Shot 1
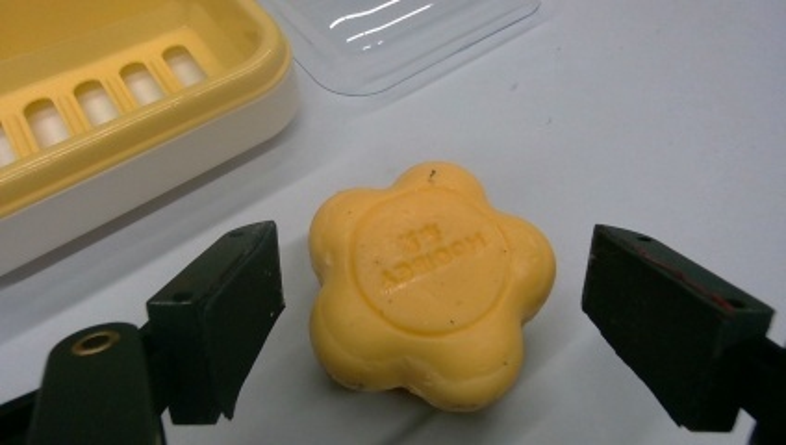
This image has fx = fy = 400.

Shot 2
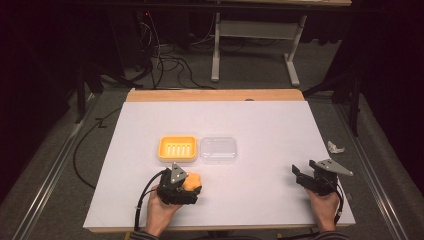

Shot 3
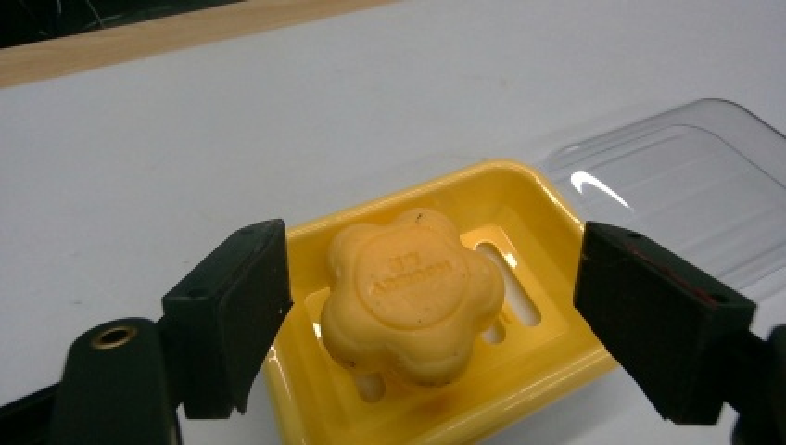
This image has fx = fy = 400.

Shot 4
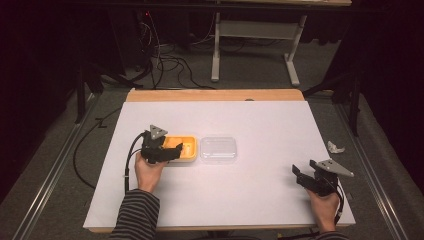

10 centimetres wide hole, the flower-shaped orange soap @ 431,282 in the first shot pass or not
Yes
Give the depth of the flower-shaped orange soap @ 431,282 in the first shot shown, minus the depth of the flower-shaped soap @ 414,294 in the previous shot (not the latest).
-3.8 centimetres
